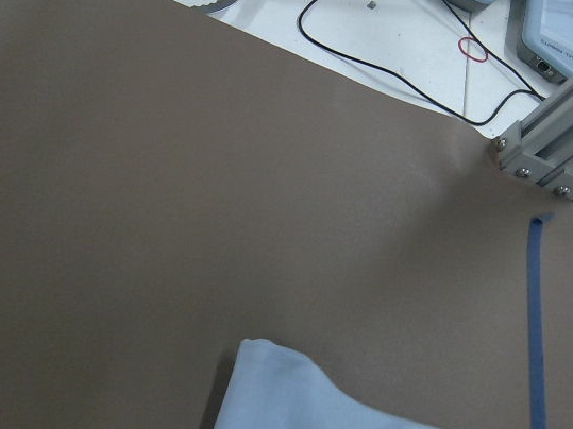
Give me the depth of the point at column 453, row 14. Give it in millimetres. 659 millimetres
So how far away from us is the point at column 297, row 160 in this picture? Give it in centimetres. 30.9 centimetres
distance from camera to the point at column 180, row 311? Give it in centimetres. 23.8 centimetres
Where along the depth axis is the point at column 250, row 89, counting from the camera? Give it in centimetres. 32.6 centimetres
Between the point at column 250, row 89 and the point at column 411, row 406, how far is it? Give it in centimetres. 21.3 centimetres
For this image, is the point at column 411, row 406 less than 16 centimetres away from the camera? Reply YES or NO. NO
